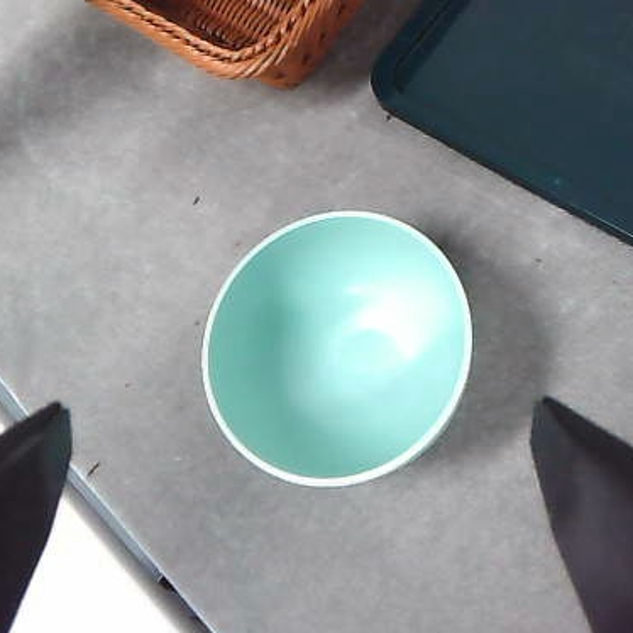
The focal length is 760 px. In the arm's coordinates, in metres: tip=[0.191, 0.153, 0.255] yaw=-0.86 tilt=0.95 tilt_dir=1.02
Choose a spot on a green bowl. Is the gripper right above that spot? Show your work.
Green bowl: pixel (339, 347)
Spot straight below the gripper: (516, 578)
Gap right in the picture ≈ -0.070 m
Gap up in the picture ≈ 0.105 m
Picture right, in the arm's axes = (cos(yaw), sin(yaw)) = (cos(-0.86), sin(-0.86)) = (0.652, -0.758)
Picture up, in the arm's axes = (-sin(yaw), cos(yaw)) = (0.758, 0.652)
Move = gap right × picture right + gap up × picture up = -0.070 × (0.652, -0.758) + 0.105 × (0.758, 0.652) = (0.034, 0.122) m
Goal = tip + move = (0.191, 0.153) + (0.034, 0.122) = (0.225, 0.275) m
Distance to move = √(0.034² + 0.122²) = 0.127 m
Lined up (within 0.02 m)? 0.127 ≥ 0.02, so no
